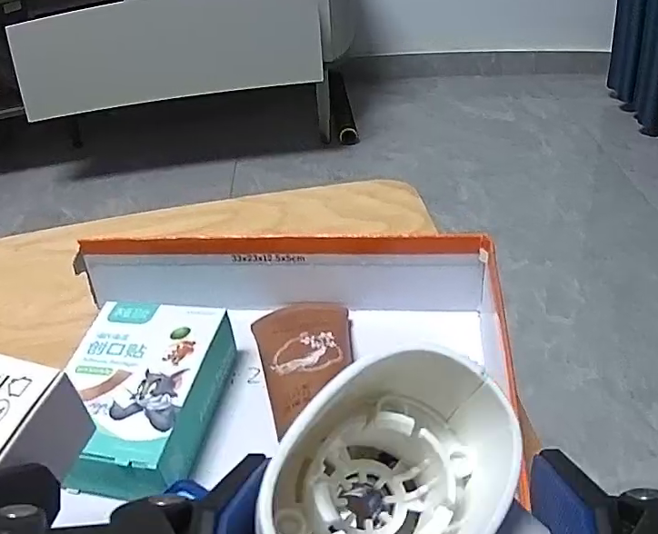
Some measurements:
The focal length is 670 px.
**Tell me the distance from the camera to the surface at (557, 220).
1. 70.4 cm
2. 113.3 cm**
2

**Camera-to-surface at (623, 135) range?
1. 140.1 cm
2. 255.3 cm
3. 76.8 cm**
1

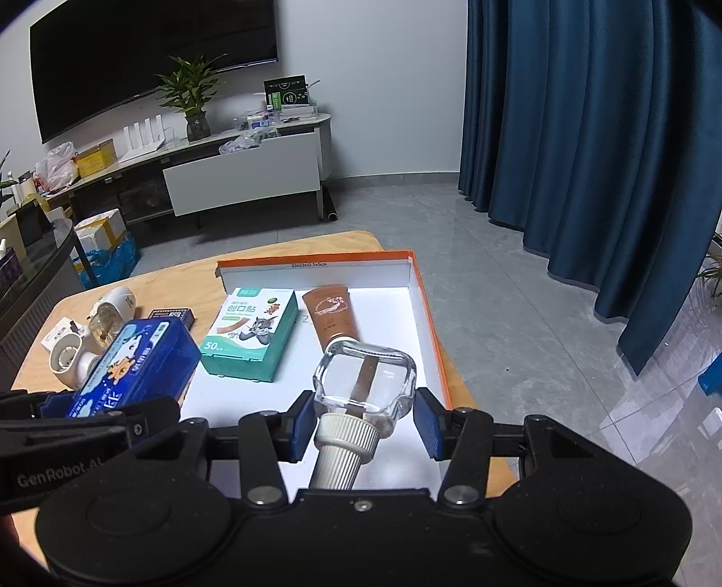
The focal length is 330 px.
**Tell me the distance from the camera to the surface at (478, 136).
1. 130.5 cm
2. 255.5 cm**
1

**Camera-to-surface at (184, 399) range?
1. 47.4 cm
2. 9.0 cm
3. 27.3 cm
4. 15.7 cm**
3

